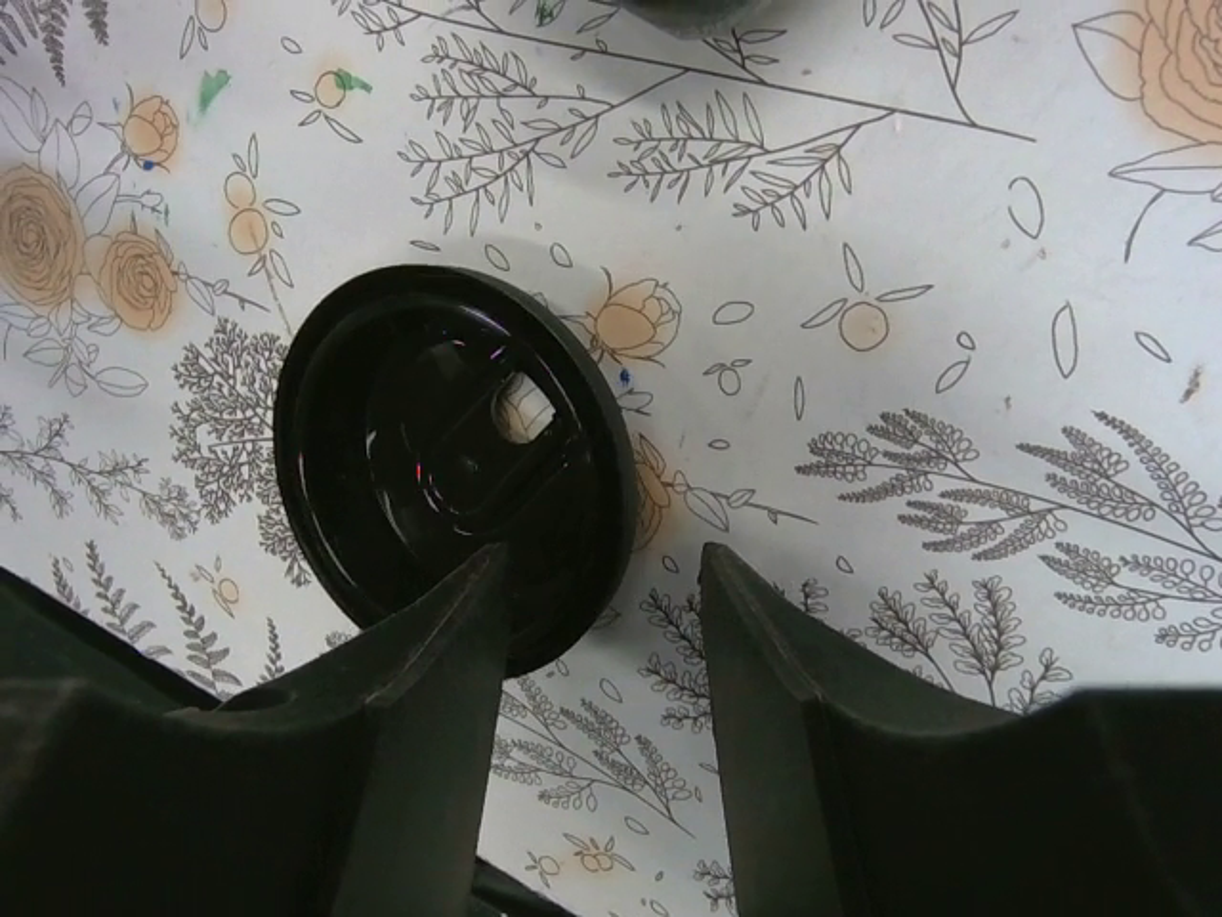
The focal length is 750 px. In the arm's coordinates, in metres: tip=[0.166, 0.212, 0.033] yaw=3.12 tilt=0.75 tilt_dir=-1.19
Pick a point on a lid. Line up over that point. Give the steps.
Lid: at (405, 472)
Spot straight below the gripper: (613, 556)
Offset right in the image ≈ -0.054 m
Offset up in the image ≈ 0.012 m
Image right, in the arm's axes = (cos(yaw), sin(yaw)) = (cos(3.12), sin(3.12)) = (-1.000, 0.022)
Image up, in the arm's axes = (-sin(yaw), cos(yaw)) = (-0.022, -1.000)
Move = offset right × image right + offset up × image up = -0.054 × (-1.000, 0.022) + 0.012 × (-0.022, -1.000) = (0.054, -0.013) m
New position = tip + move = (0.166, 0.212) + (0.054, -0.013) = (0.220, 0.199) m
Distance to move = √(0.054² + (-0.013)²) = 0.056 m
Lined up to begin with (within 0.02 m)? 0.056 ≥ 0.02, so no
